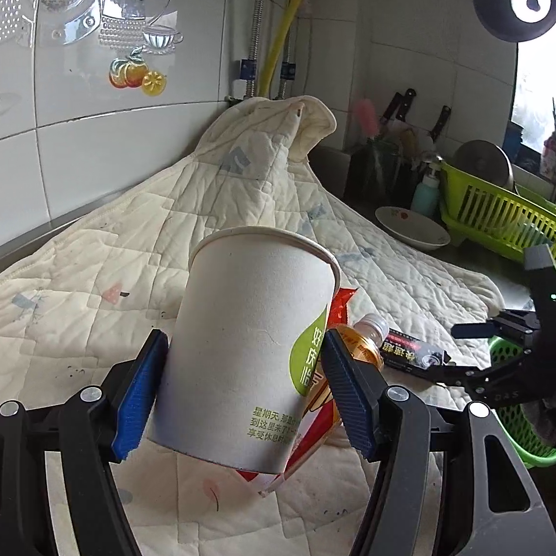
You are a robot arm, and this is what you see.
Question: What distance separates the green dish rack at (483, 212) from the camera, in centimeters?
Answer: 50.1 centimeters

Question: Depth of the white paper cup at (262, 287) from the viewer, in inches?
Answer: 3.8 inches

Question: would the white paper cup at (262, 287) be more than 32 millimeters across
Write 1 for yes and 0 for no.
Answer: 1

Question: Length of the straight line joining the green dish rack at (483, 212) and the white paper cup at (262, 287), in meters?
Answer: 0.670 meters

